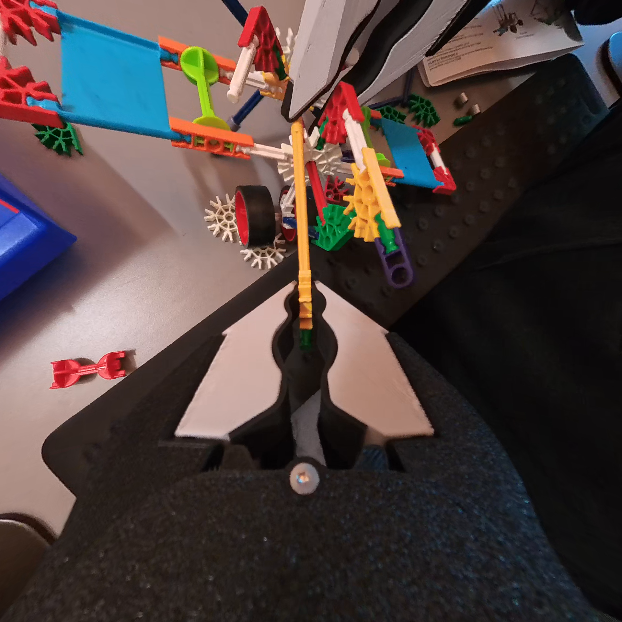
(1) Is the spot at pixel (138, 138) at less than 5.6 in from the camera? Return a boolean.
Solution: false
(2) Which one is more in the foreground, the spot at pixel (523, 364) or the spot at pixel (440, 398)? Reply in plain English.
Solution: The nearer to the camera, of the spot at pixel (523, 364) and the spot at pixel (440, 398), is the spot at pixel (440, 398).
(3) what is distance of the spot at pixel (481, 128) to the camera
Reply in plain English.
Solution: The spot at pixel (481, 128) appears at a camera distance of 9.8 in.
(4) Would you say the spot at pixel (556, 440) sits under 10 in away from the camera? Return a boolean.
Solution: true
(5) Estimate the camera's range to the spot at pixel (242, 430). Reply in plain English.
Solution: In this image, the depth of the spot at pixel (242, 430) is roughly 2.5 in.
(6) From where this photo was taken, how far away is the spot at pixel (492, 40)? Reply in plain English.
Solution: The distance between the lens and the spot at pixel (492, 40) is 10.1 in.
